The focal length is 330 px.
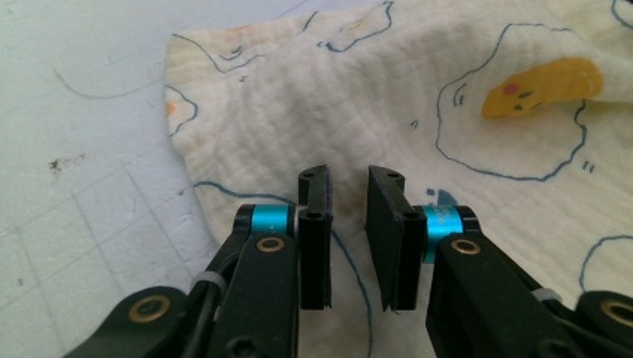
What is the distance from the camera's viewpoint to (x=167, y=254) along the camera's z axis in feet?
0.36

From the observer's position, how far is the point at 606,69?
4.06 inches

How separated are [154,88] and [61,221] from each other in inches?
2.58

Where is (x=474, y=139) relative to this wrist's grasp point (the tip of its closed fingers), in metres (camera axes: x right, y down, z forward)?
(0.046, -0.021, 0.002)

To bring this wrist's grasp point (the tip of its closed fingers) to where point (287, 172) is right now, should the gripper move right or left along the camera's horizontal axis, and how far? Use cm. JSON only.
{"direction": "left", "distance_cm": 1.9}

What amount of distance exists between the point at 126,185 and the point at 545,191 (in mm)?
146

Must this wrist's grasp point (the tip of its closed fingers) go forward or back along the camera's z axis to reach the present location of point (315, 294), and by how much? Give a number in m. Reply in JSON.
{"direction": "back", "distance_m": 0.036}

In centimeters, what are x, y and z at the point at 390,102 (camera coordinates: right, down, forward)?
(2.4, -2.5, 10.7)

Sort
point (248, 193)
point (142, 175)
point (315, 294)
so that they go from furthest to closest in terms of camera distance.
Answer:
point (142, 175) → point (248, 193) → point (315, 294)

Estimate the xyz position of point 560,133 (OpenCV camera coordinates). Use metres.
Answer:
(0.088, -0.016, 0.116)

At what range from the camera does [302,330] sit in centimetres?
9.1

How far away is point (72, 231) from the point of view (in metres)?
0.11

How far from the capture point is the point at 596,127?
4.54 inches

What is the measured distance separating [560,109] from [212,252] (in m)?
0.14

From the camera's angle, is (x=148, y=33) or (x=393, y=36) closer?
(x=393, y=36)

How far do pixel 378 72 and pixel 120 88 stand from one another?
4.55 inches

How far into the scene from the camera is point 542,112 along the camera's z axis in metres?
0.12

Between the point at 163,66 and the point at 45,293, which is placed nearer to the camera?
the point at 45,293

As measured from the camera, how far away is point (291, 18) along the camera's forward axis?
164 millimetres

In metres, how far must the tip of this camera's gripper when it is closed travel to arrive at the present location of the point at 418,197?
0.03

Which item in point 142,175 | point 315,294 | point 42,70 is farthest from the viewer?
point 42,70

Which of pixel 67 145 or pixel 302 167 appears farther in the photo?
pixel 67 145

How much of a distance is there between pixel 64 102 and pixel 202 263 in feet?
0.33

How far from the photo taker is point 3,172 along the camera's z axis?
0.407 ft

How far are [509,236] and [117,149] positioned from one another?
144 millimetres

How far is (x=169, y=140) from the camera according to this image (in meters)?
0.13

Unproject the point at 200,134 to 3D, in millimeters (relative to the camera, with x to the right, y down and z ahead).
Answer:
(-45, -17, 125)
